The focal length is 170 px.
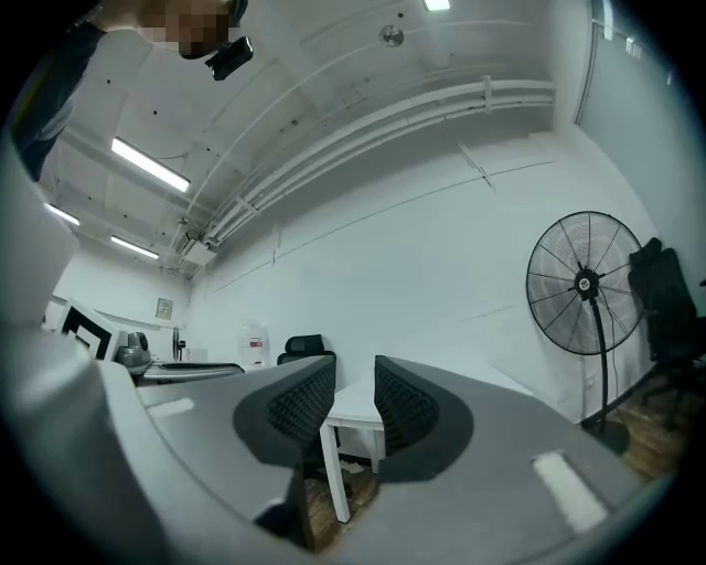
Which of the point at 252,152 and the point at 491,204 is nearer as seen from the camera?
the point at 491,204

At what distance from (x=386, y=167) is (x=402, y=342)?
1.76m

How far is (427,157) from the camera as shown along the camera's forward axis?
4.649 ft

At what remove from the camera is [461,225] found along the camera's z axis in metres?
1.10

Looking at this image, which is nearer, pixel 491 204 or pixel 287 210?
pixel 491 204

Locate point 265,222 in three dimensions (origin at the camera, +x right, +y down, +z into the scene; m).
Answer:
(-1.458, -0.921, 2.508)

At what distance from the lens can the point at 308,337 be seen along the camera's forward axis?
4.517 ft

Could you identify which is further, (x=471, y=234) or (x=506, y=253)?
(x=471, y=234)

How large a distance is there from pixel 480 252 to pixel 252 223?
134.98 inches

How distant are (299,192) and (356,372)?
2.43 m

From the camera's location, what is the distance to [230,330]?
7.005 ft

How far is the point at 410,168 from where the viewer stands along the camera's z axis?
1.47 metres

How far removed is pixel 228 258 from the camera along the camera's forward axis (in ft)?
9.46

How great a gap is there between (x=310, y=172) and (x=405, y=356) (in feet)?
6.31

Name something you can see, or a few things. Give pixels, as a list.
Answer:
- table [350, 411]

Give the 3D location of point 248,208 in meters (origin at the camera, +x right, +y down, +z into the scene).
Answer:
(-1.349, -0.903, 1.858)

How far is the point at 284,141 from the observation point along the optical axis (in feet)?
6.08

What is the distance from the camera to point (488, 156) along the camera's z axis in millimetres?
1102
